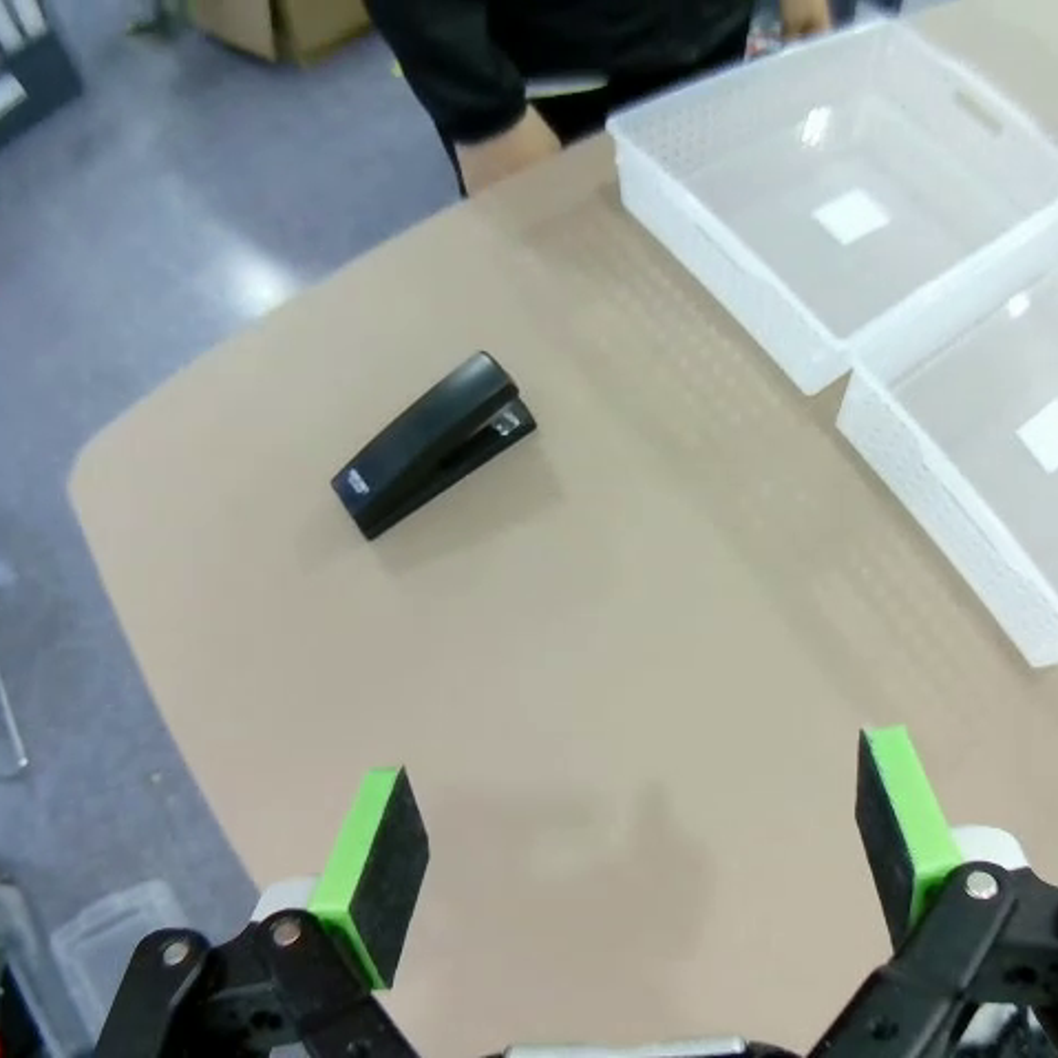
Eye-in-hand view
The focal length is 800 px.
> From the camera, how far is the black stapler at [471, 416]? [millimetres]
416 mm
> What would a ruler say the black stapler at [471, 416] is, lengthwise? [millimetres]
113 mm
